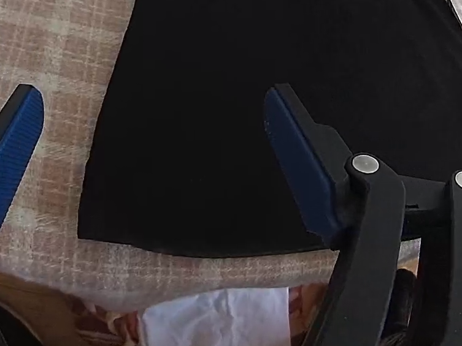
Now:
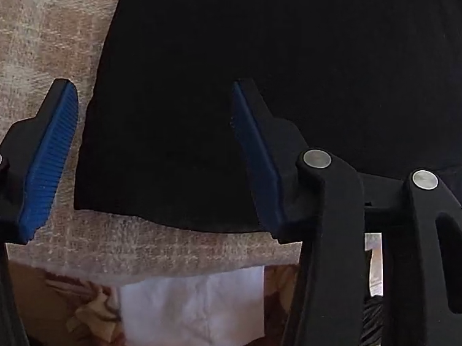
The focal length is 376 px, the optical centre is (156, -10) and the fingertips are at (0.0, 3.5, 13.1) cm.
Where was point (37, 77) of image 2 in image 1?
[49, 145]
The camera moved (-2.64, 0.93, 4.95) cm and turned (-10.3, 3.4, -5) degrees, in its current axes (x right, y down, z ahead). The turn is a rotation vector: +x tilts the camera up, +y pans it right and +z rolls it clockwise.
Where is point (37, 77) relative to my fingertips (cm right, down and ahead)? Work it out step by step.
Same point in image 1: (49, 145)
Lens distortion: too large to triangulate
Depth ≈ 13.9 cm
Right of the camera ≈ -4.7 cm
Down from the camera ≈ 3.4 cm
Offset = (right, down, depth) - fingertips = (-4.7, 3.4, 13.9) - (0.0, 3.5, 13.1) = (-4.7, -0.1, 0.8) cm
Would closing now pinch that exact spot? maybe
